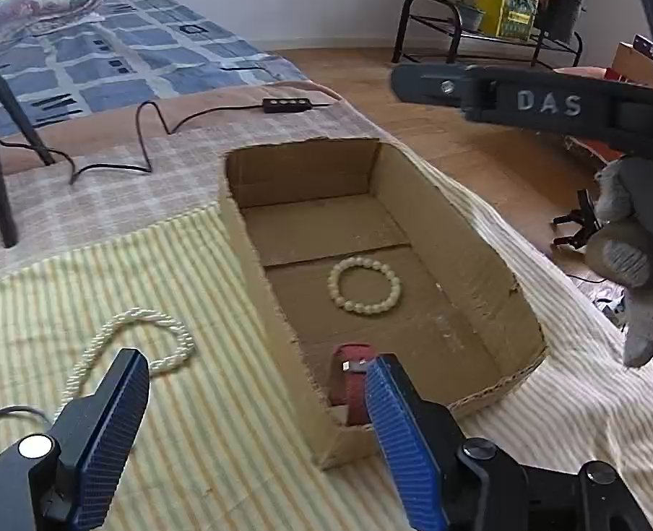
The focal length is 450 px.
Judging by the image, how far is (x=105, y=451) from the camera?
76 millimetres

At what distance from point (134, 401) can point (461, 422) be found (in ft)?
0.817

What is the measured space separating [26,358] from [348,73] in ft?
5.594

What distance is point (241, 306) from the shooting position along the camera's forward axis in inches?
12.82

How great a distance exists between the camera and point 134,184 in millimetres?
413

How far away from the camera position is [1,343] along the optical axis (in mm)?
251

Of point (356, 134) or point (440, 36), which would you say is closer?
point (356, 134)

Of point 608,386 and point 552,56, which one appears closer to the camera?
point 608,386

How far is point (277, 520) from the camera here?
221 millimetres

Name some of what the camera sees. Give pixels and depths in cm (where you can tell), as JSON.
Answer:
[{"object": "red-strapped watch", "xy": [349, 387], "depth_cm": 22.6}, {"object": "long pearl necklace", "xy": [137, 342]}, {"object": "open cardboard box", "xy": [273, 290]}, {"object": "cream bead bracelet", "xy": [364, 282]}]

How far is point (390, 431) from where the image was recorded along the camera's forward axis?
0.100 meters

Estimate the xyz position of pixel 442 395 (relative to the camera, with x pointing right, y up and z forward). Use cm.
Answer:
(8.2, -8.9, 29.3)

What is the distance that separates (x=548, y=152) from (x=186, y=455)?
66.17 inches

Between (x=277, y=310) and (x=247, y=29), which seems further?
(x=247, y=29)

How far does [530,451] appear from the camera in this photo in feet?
0.908

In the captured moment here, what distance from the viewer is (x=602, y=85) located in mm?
113

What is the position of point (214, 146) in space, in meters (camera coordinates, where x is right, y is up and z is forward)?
(-0.126, 0.137, 0.485)

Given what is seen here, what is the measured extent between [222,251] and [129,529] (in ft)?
0.764
